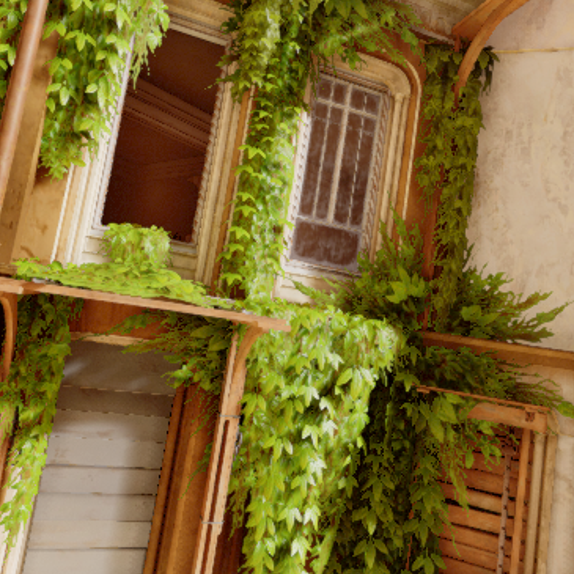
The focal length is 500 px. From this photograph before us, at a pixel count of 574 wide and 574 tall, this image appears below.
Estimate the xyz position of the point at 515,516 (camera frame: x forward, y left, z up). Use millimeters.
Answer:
(5769, -2604, -2593)

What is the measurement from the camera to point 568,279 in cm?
597

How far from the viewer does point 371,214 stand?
6.62 m

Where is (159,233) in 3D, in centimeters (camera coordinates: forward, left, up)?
(573, 143, 62)

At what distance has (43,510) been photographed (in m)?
5.35

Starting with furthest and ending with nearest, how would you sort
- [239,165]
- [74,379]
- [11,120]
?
[239,165]
[74,379]
[11,120]

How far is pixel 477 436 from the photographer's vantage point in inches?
235

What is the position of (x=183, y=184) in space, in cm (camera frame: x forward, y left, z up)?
(1381, 283, 285)

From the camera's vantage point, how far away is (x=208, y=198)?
5.94 m

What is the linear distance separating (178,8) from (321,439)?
526cm

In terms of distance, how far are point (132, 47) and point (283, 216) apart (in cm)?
261

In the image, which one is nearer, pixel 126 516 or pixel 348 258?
pixel 126 516

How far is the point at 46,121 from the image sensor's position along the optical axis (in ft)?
16.5

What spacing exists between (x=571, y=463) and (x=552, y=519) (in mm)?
667

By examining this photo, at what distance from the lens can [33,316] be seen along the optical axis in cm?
486

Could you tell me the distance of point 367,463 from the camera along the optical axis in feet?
19.7

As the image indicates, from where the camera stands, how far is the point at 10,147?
4.55m

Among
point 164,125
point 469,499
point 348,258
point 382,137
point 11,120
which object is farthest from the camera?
point 348,258

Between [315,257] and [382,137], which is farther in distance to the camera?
[315,257]

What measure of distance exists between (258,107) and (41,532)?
510 cm

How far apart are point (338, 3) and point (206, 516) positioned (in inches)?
237

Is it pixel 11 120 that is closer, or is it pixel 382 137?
pixel 11 120

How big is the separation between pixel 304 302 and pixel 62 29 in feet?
12.7
